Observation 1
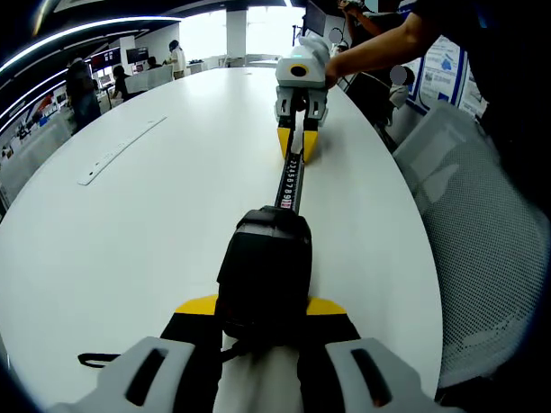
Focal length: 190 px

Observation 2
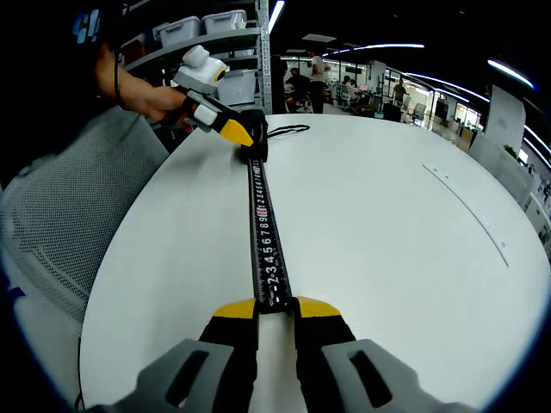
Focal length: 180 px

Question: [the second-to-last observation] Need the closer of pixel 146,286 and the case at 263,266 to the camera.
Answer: The case at 263,266.

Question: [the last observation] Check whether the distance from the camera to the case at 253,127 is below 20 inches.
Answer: Yep.

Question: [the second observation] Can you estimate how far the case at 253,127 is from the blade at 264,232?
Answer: About 7.3 inches.

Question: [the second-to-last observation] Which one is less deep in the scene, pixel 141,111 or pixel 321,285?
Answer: Pixel 321,285.

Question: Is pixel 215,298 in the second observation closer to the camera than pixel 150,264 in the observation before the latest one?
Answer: Yep.

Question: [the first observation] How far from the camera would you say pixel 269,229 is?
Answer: About 3.5 inches.

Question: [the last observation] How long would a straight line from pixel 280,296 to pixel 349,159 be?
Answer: About 10.9 inches.

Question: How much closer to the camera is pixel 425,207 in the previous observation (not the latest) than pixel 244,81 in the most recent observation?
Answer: 27.0 inches.

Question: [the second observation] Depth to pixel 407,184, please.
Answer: About 9.6 inches.

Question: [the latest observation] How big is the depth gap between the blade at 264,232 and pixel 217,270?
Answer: About 0.9 inches.

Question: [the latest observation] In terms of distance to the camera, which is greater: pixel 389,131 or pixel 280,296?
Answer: Pixel 389,131.

